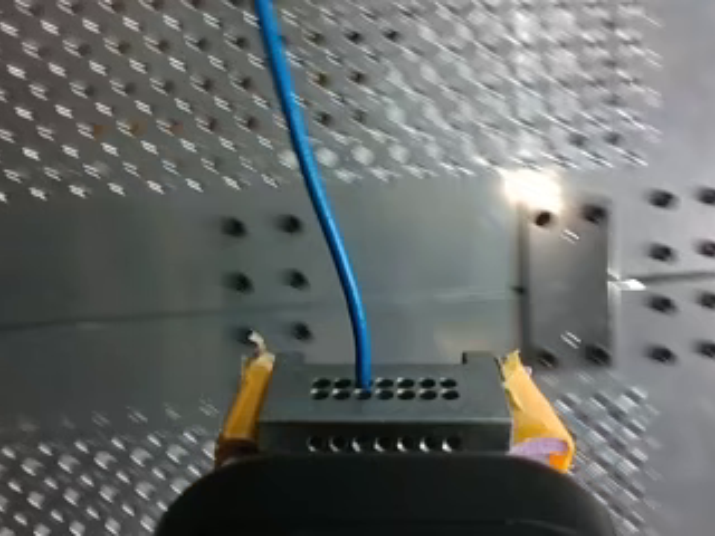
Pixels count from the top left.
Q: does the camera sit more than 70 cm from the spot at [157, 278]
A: nope
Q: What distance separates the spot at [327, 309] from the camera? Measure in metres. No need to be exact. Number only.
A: 0.38
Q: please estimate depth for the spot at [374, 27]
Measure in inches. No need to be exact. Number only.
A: 14
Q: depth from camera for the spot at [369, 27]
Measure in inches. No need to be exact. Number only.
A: 14
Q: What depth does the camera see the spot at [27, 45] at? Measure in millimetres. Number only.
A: 345
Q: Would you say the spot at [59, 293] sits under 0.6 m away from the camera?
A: yep
